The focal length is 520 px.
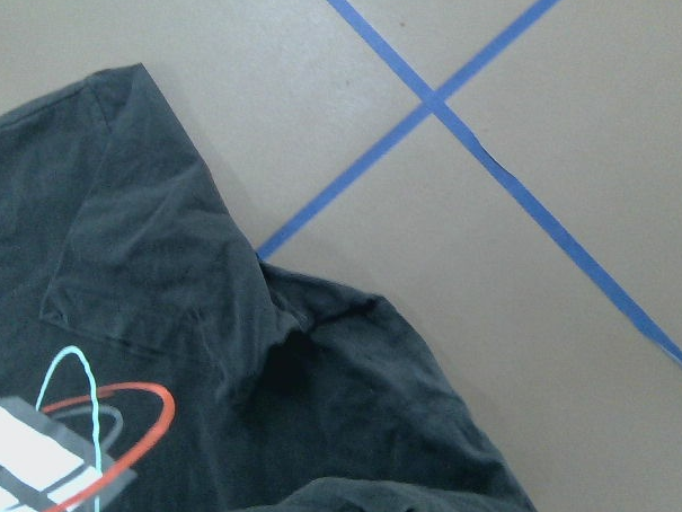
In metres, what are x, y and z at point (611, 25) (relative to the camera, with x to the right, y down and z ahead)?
(0.174, -0.149, 0.337)

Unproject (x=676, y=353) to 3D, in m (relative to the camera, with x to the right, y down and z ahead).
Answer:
(0.195, 0.057, 0.302)

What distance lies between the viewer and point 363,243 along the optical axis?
348mm

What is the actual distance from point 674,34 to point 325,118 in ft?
0.750

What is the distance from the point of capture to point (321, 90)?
370 mm

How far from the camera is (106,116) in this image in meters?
0.396

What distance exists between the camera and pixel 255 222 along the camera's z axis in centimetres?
36.6

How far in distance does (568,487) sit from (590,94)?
9.50 inches

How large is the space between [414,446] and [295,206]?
0.173 meters

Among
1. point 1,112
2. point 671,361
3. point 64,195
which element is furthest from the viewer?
point 1,112

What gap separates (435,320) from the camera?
332 mm

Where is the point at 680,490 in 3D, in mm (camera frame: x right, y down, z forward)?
(191, 132, 292)

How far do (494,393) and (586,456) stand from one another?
6.1 centimetres

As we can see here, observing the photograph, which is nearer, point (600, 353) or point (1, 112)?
point (600, 353)

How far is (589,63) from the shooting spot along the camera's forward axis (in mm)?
336

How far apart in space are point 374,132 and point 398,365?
0.516 ft

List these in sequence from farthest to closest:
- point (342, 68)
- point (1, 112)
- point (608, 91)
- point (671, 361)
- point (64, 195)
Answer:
point (1, 112) → point (64, 195) → point (342, 68) → point (608, 91) → point (671, 361)

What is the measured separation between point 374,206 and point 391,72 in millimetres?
95

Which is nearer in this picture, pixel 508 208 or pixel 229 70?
pixel 508 208

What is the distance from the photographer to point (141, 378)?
361 millimetres

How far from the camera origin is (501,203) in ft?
1.096

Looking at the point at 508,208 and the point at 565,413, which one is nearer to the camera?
the point at 565,413

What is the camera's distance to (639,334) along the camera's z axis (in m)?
0.308
